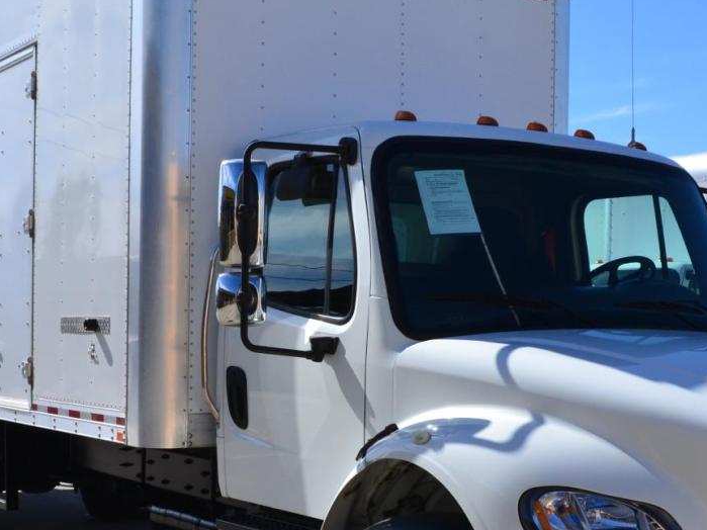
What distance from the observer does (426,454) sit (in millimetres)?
4602

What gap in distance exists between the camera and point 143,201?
6.11 m

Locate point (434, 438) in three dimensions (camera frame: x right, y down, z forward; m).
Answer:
(0.28, 0.61, 4.64)

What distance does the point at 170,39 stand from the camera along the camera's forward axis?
615 centimetres

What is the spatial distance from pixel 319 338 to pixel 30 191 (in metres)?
2.81

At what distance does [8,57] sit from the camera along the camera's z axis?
795 cm

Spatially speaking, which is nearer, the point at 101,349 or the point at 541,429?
the point at 541,429

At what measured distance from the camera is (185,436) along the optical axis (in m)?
6.13

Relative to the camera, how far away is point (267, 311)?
18.7ft

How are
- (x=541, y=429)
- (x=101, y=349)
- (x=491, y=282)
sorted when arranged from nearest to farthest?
(x=541, y=429) < (x=491, y=282) < (x=101, y=349)

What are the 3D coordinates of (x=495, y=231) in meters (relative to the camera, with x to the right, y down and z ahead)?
(0.57, -0.13, 5.41)

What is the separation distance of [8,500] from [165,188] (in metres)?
3.79

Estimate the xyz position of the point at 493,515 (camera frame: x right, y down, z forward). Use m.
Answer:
(0.45, 0.81, 4.25)

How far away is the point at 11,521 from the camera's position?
11.4 m

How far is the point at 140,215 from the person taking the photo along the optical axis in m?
6.11

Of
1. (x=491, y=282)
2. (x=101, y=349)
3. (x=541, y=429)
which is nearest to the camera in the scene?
(x=541, y=429)

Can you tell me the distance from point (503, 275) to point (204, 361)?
5.14ft

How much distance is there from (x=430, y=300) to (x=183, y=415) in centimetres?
152

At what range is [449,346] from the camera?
4.93 metres

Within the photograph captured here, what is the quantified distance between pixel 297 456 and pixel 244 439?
412 mm

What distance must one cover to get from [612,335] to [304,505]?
1471 millimetres

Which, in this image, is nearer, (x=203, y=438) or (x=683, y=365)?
(x=683, y=365)

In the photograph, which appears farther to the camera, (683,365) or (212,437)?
(212,437)
